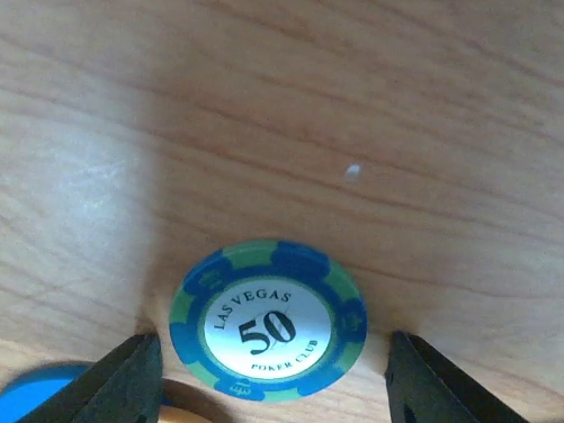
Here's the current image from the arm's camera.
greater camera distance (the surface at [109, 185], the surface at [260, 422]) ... the surface at [260, 422]
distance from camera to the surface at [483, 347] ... 96 millimeters
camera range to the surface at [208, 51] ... 68 millimeters
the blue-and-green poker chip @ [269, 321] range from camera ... 87 millimeters
